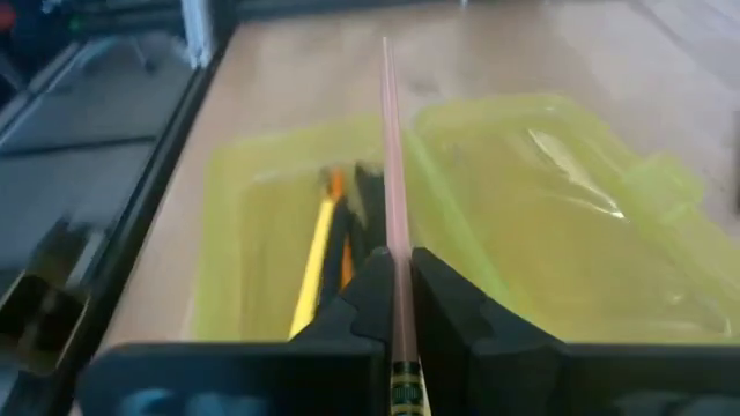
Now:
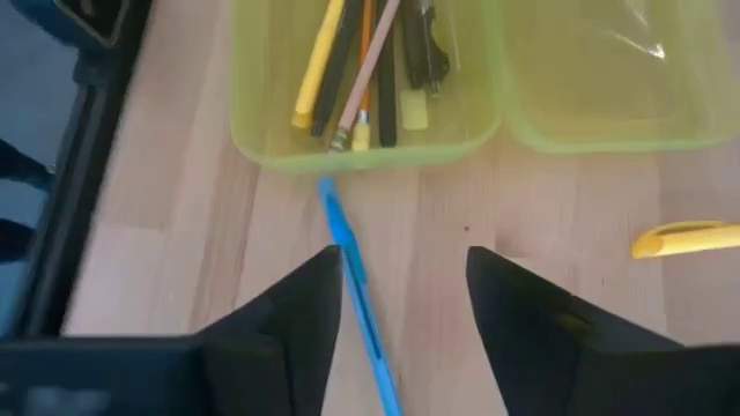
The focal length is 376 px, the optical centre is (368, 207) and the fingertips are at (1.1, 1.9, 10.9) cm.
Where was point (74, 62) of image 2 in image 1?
[5, 399]
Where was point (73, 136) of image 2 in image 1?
out of view
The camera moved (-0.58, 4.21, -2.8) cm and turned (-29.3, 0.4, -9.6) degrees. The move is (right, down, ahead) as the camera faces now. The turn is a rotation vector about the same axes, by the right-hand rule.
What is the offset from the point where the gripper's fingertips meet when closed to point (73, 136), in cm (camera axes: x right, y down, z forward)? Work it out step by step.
Same point in image 1: out of view, so can't triangulate
Depth by eye: about 21.7 cm
Right of the camera: about -17.3 cm
Down from the camera: about -4.1 cm
From the fingertips = (right, down, depth) - fingertips = (-17.3, -4.1, 21.7) - (1.1, 1.9, 10.9) = (-18.4, -6.0, 10.8) cm
Between the fingers? no
